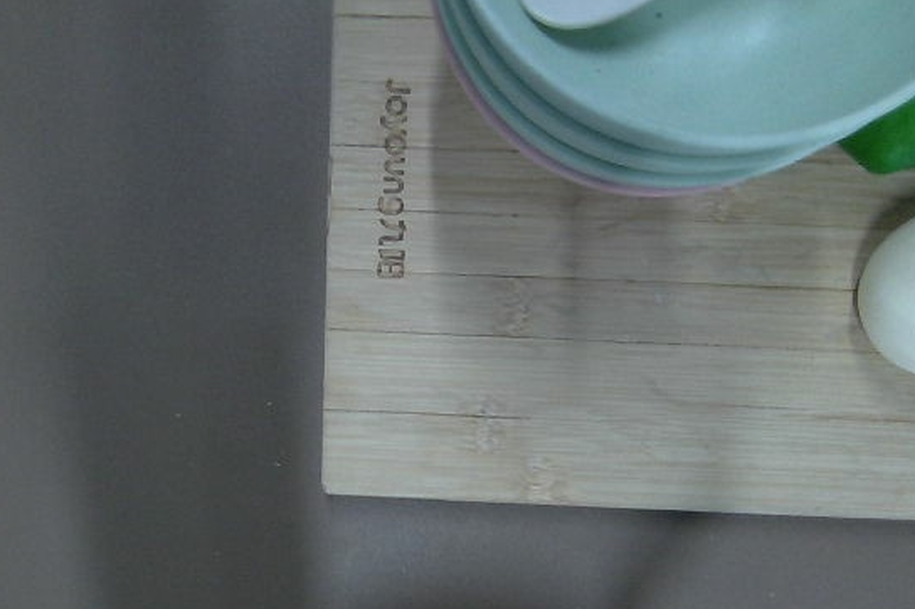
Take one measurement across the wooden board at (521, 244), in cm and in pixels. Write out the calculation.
Real size ≈ 19.5 cm
Opposite edges: (330, 237), (865, 259)
Apparent size = √((865 - 330)² + (259 - 237)²) = 535 px
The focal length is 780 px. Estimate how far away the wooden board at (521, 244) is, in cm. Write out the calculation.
Distance = focal length · real size / apparent size = 780 · 19.5 / 535 = 28.4 cm
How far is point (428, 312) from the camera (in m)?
0.290
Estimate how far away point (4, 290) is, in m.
0.311
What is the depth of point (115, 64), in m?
0.298
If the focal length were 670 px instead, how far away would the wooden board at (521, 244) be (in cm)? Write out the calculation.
Distance = focal length · real size / apparent size = 670 · 19.5 / 535 = 24.4 cm
